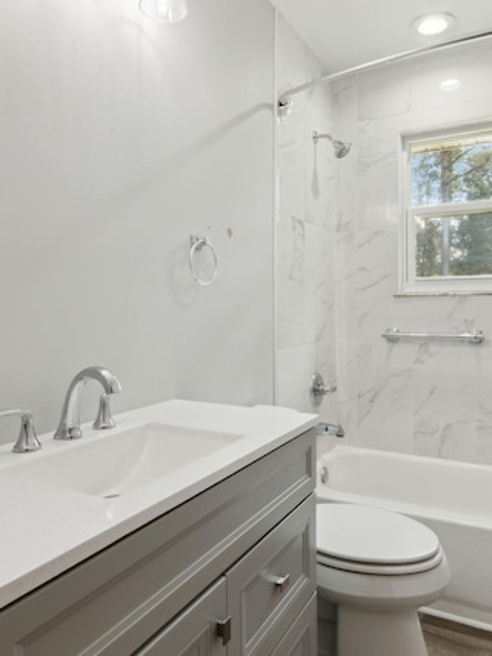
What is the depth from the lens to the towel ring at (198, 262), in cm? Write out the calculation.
Edge pixels: (203, 236), (203, 286)
Physical span across the line of sight ≈ 16.2 cm
Span in pixels = 286 - 236 = 50 px
Focal length ≈ 490 px
Distance from the camera = focal length * physical span / span in pixels = 490 * 16.2 / 50 = 158.8 cm
